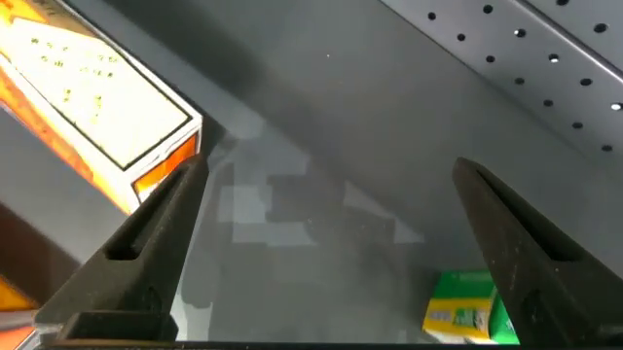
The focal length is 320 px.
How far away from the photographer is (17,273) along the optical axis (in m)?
0.134

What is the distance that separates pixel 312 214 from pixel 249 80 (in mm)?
93

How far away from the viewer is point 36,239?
140mm

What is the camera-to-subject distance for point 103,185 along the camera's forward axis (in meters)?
0.134

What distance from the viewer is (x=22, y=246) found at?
0.138 m

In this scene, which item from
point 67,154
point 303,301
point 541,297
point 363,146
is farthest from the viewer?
point 363,146

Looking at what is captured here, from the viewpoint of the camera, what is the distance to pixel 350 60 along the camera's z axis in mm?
216

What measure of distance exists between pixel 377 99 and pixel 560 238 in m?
0.147

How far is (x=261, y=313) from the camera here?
0.152 meters

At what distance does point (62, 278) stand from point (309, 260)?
0.362 ft

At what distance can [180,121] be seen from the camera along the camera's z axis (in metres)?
0.119

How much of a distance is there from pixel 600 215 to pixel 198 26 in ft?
0.976

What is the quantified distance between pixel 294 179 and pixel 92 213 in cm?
10.0

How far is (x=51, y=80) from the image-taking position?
11.0 cm

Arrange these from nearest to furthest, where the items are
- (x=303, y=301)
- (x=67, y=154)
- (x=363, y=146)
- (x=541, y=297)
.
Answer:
1. (x=541, y=297)
2. (x=67, y=154)
3. (x=303, y=301)
4. (x=363, y=146)

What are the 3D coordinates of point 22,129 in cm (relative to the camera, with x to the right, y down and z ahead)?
(-13.8, -2.2, 15.3)

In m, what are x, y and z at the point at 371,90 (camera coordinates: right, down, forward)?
(0.041, -0.056, 0.213)

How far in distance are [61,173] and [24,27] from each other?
67mm

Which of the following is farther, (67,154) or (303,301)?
(303,301)

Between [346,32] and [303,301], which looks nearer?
[303,301]

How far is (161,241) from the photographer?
0.281 feet

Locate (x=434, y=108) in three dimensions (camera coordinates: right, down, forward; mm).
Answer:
(84, -46, 217)

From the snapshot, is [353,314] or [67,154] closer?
[67,154]
